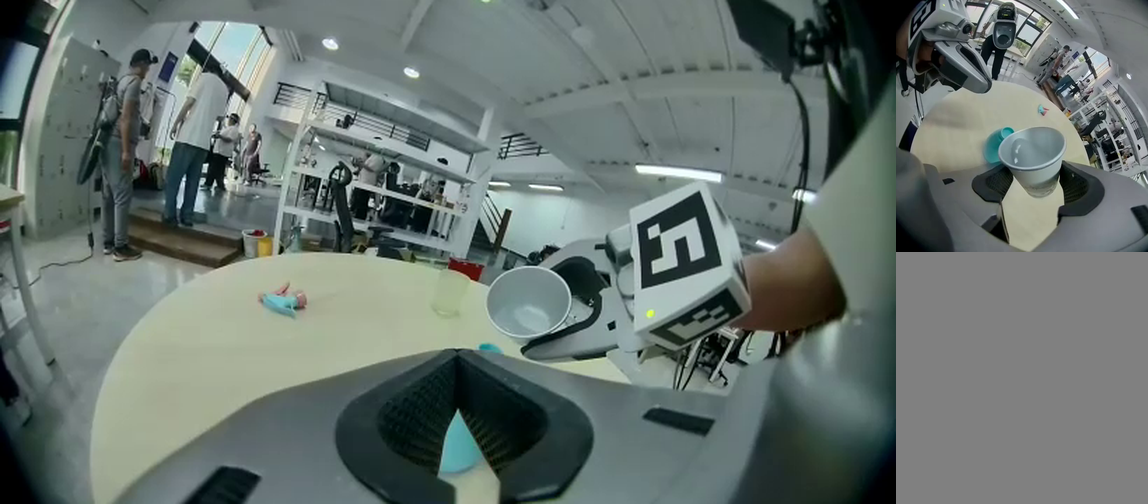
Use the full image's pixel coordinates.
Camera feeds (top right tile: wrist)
Q: What's the depth of the point at x=1063, y=124 in this frame in cm? Digits only.
A: 51.4
Q: What is the direct line distance between the point at x=993, y=113 and the point at x=1063, y=124 in cm? Digits only.
A: 49.3
Q: How much farther from the camera is the point at x=993, y=113 than the point at x=1025, y=132 in cm? Digits only.
A: 19.1
Q: How far apart are the point at x=1025, y=132 and the point at x=1055, y=82 in real space, point to point in cm? Digits only.
A: 474.2
